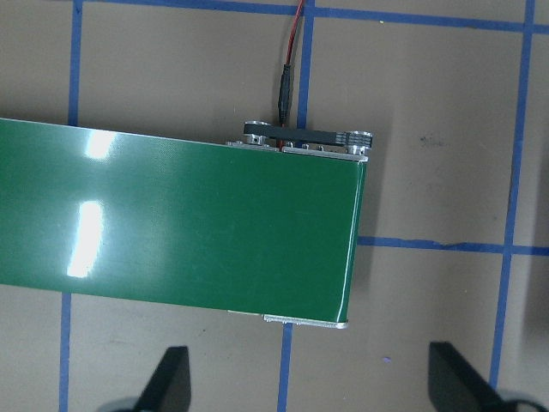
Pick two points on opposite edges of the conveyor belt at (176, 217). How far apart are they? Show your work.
Physical span ≈ 15.1 cm
Opposite edges: (169, 303), (184, 141)
Apparent span = √((184 − 169)² + (303 − 141)²) = 163 px
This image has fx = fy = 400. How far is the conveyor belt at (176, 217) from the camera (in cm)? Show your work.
Distance from the camera = focal length × physical span ÷ apparent span = 400 × 15.1 ÷ 163 = 37.1 cm
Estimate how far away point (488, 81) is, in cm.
42.8
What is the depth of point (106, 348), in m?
0.441
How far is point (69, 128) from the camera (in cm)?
35.8
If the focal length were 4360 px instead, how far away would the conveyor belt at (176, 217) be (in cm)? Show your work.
Distance from the camera = focal length × physical span ÷ apparent span = 4360 × 15.1 ÷ 163 = 403.9 cm
